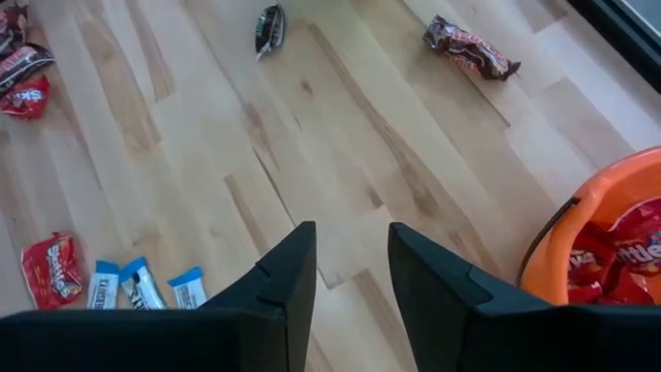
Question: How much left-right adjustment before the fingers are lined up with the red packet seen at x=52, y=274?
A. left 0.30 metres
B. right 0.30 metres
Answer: A

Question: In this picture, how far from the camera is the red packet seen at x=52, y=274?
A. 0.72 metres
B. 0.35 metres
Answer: B

